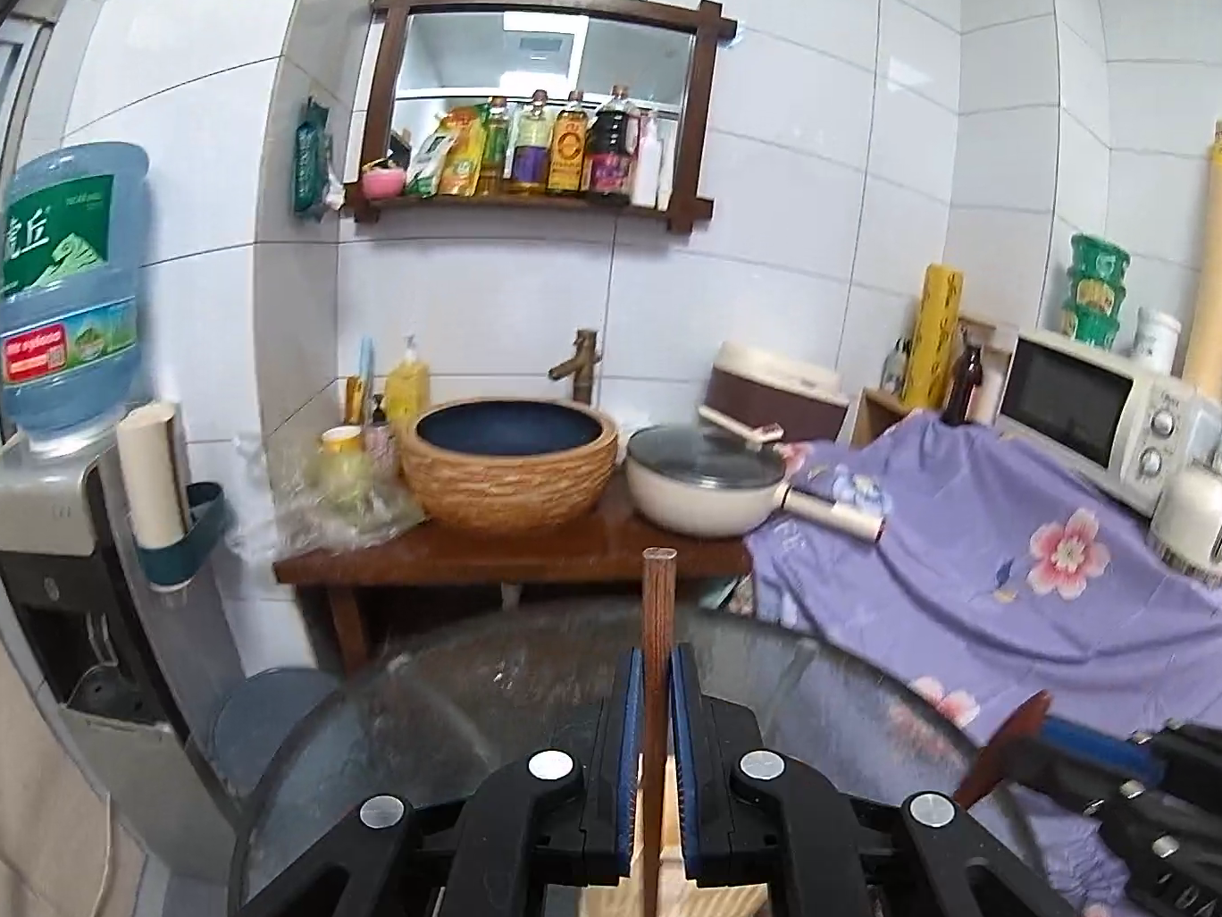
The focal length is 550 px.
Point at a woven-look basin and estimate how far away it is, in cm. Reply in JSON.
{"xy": [483, 463], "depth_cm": 76.2}
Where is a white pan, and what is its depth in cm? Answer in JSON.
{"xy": [702, 483], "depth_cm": 85.2}
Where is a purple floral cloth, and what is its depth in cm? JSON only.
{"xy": [1005, 580], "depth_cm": 83.2}
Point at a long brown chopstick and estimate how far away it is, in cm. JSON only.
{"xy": [662, 588], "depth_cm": 11.8}
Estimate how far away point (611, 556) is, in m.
0.851
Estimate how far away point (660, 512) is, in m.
0.908
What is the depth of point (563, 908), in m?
0.349
